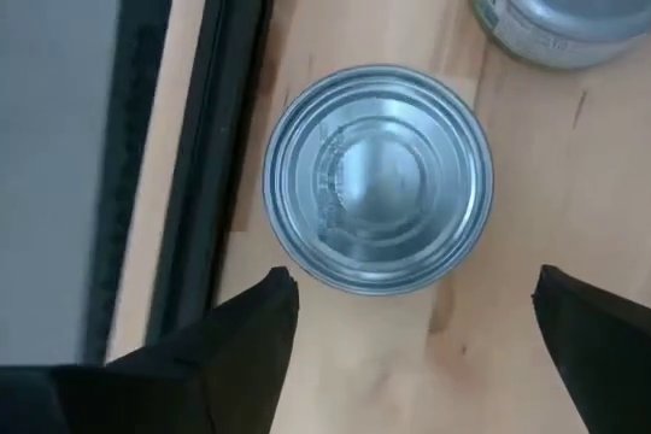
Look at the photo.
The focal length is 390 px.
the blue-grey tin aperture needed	0.083 metres
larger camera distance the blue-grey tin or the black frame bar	the black frame bar
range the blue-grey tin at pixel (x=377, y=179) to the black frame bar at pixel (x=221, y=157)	0.071 metres
